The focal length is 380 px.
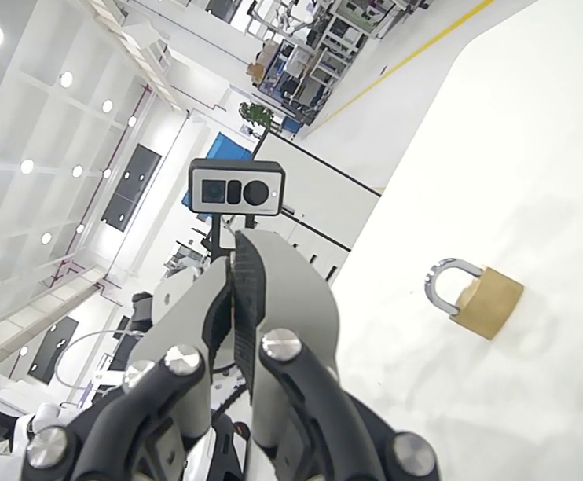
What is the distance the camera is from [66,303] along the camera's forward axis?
548.1 centimetres

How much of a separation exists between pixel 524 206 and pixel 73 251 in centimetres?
674.3

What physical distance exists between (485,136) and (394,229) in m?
0.140

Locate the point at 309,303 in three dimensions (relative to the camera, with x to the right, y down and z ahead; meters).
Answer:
(0.005, 0.016, 0.101)

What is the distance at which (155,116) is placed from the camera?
6.157 meters

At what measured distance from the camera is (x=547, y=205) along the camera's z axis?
0.303 meters

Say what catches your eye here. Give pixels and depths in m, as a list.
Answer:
- brass lock (481, 299): 0.281 m

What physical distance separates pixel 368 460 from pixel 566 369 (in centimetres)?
21.4

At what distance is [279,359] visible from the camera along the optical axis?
0.270 ft

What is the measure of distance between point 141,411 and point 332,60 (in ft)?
20.849

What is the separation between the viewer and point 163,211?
6.017 m

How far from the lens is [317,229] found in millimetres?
2382

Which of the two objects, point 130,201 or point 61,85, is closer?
point 61,85

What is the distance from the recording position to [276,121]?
20.462 ft

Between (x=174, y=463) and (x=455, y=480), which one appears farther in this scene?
(x=455, y=480)

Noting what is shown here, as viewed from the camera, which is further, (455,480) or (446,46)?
(446,46)

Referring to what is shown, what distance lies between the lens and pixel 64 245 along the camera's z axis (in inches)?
227.88

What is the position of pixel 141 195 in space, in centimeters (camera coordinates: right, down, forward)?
(-242.6, -77.9, 602.7)
